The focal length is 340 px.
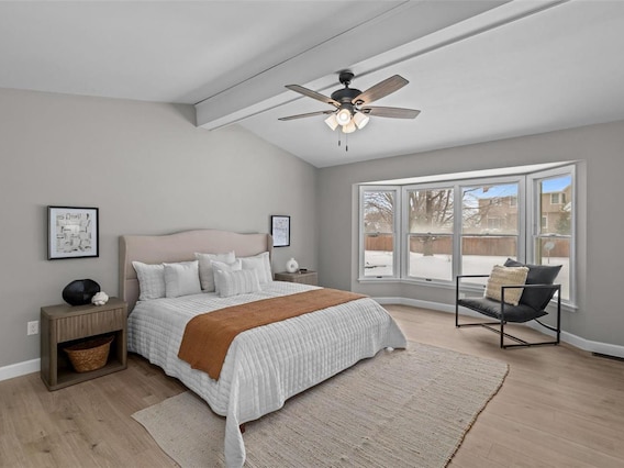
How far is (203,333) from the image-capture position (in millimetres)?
2585

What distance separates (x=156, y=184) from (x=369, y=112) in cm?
262

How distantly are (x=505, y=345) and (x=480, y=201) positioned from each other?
222 centimetres

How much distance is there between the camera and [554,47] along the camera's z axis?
8.48 feet

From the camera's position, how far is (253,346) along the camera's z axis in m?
2.37

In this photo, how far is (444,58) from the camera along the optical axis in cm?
285

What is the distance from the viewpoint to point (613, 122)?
3.49 metres

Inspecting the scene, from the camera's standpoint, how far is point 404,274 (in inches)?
229

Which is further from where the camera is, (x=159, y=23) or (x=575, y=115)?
(x=575, y=115)

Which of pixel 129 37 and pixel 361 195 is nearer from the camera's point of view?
pixel 129 37

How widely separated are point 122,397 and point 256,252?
2585 mm

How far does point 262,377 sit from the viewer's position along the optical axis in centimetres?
234

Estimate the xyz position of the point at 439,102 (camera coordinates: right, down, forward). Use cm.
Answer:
(137, -140, 359)

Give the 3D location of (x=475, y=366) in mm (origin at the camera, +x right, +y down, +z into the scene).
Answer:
(1584, 1286, 3264)

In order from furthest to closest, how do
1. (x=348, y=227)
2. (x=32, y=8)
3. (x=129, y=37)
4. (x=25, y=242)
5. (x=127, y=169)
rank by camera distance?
(x=348, y=227) → (x=127, y=169) → (x=25, y=242) → (x=129, y=37) → (x=32, y=8)

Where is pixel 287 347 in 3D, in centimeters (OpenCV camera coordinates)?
(-19, 86, 256)

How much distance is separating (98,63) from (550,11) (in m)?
3.44

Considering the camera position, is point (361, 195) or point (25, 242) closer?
point (25, 242)

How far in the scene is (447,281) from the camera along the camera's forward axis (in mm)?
5383

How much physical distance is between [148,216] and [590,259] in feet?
16.3

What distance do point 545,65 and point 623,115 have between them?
4.35 feet

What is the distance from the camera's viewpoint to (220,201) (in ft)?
15.2

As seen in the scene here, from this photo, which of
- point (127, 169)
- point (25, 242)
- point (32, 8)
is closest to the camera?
point (32, 8)
